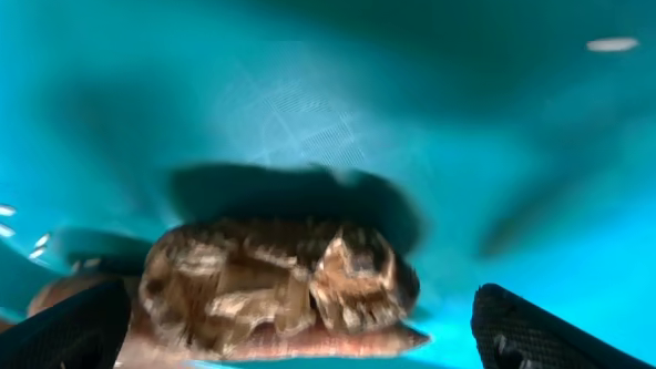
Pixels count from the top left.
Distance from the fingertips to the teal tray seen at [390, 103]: 0.055 metres.
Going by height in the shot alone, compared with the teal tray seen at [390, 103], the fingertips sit lower.
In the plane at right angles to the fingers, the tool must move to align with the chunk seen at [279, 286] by 0.005 metres left and 0.006 metres up.
